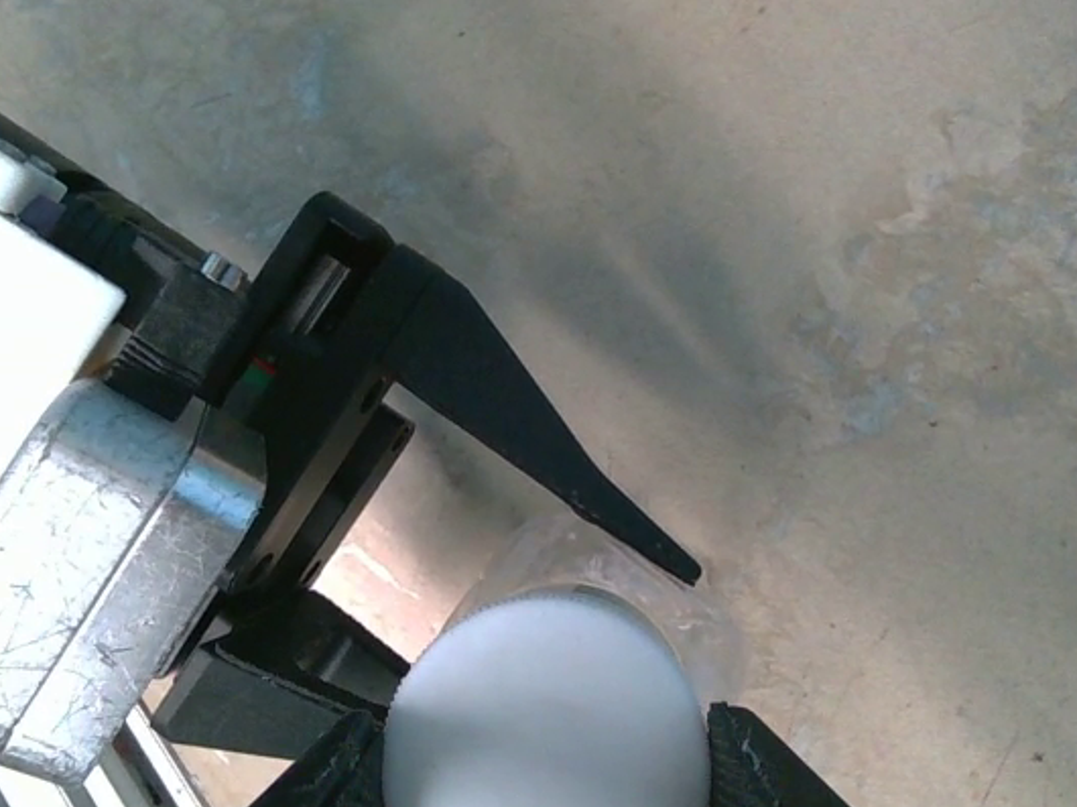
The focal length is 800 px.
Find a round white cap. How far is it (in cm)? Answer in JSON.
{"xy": [549, 759], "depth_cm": 8.9}
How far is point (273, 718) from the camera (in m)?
0.148
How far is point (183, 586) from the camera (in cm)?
8.6
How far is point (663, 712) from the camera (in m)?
0.090
